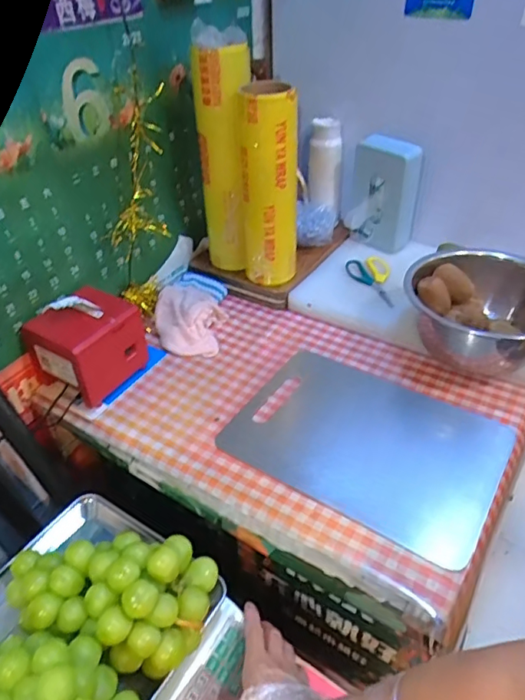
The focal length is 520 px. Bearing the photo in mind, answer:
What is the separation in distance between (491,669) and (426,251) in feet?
2.58

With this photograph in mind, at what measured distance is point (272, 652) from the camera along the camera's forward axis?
0.56m

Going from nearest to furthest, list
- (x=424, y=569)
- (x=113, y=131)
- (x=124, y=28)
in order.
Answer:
(x=424, y=569), (x=124, y=28), (x=113, y=131)

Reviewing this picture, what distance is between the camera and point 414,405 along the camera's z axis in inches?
28.43

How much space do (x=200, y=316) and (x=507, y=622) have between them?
4.003 feet

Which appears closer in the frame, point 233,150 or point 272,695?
point 272,695

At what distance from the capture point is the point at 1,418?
0.67 m

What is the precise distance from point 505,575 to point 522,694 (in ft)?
4.28

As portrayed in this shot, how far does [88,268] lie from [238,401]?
304mm

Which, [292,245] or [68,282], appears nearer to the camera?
[68,282]

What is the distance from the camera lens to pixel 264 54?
96.5 cm

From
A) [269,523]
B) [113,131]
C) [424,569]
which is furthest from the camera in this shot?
[113,131]

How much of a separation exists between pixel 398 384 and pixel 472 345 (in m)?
0.12

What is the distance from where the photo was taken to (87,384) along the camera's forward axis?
70.9cm

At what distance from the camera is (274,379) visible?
30.53 inches

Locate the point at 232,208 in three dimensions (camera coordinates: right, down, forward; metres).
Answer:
(-0.050, -0.233, 0.860)

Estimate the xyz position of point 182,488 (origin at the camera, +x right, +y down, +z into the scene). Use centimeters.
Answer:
(-10.1, 17.4, 65.8)

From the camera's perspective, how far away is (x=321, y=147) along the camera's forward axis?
3.121ft

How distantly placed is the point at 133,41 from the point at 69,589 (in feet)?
2.21

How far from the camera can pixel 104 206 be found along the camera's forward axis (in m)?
0.78

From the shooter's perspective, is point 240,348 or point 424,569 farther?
point 240,348

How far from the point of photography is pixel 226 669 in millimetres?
573

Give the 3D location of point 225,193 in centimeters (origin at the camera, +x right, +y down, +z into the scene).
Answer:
(-6.1, -25.4, 85.0)
